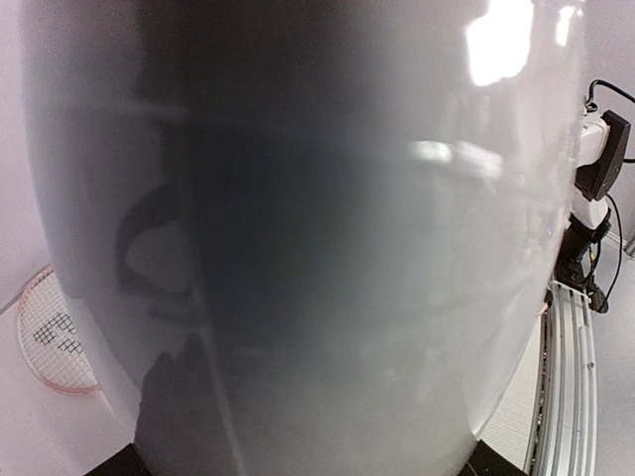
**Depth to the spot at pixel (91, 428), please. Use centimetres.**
Close to 27.6 centimetres.

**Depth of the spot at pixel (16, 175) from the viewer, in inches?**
I'd say 13.5 inches.

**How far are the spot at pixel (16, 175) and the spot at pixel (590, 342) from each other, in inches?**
36.2 inches

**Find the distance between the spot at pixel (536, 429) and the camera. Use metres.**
Looks like 0.316 metres.

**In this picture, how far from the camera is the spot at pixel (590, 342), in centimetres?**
About 40.7 centimetres from the camera.

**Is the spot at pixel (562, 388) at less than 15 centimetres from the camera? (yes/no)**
No.

